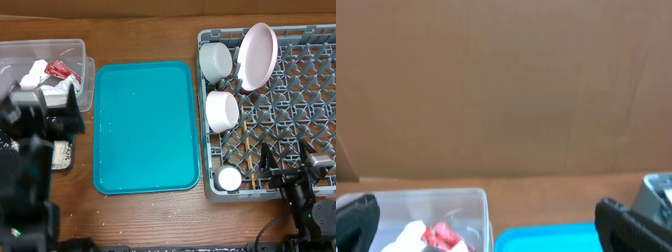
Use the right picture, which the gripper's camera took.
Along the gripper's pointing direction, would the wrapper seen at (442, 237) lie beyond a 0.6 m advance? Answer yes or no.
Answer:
no
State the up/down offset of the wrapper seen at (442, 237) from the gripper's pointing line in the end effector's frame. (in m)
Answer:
down by 0.331 m
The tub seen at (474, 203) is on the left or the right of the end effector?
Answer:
left
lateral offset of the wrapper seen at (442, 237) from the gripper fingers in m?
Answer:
left by 0.094 m
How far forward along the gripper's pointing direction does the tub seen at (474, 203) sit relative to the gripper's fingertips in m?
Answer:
0.299 m
